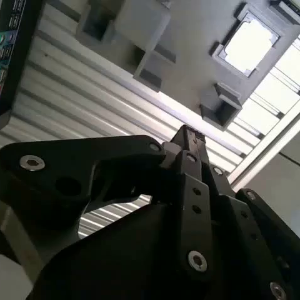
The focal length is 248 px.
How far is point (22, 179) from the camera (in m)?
0.064
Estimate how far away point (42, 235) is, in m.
0.065
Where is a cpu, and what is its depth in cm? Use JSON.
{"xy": [249, 44], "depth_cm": 27.4}
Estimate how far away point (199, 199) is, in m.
0.088
